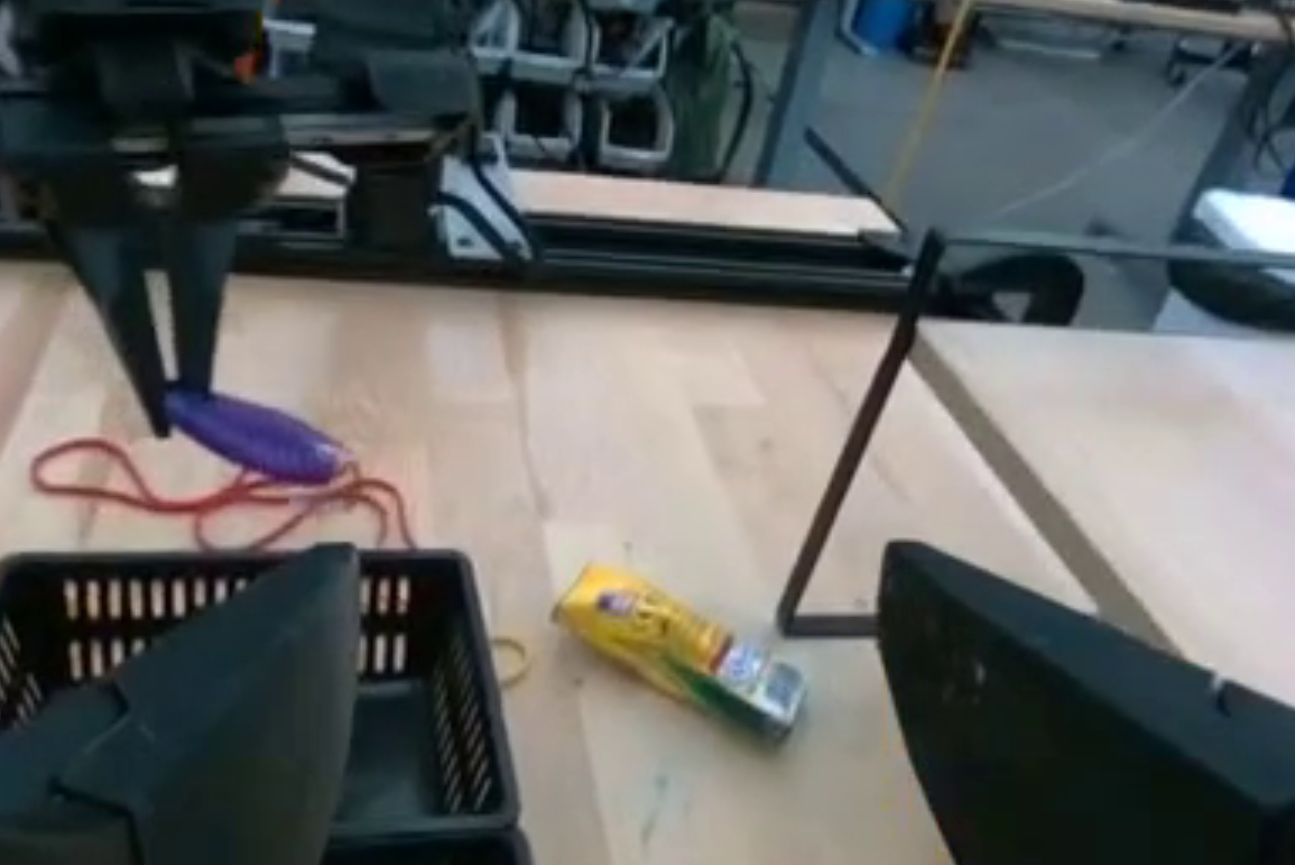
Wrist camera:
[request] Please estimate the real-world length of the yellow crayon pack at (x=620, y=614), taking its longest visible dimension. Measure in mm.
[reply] 91 mm.
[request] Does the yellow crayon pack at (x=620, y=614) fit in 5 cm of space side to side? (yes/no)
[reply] Yes.
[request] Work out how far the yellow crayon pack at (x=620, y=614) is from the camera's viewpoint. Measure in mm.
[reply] 406 mm.
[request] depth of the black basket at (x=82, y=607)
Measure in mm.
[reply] 361 mm.
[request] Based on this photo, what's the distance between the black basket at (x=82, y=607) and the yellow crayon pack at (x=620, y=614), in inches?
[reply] 7.5 in.
